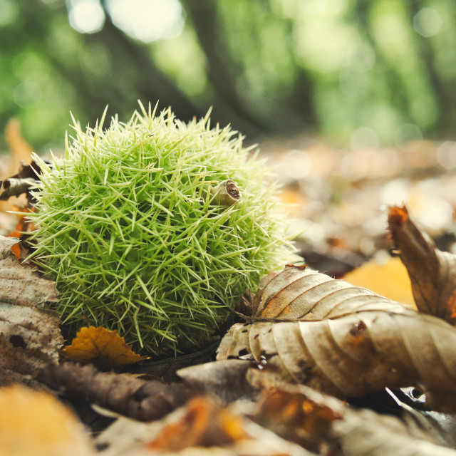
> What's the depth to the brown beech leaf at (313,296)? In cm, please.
I'd say 13.6 centimeters.
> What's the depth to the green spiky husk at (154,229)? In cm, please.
I'd say 13.4 centimeters.
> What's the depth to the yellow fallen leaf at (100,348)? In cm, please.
I'd say 13.1 centimeters.
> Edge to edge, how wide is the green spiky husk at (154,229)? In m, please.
It's about 0.058 meters across.
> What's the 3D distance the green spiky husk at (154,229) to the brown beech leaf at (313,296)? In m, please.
It's about 0.039 meters.
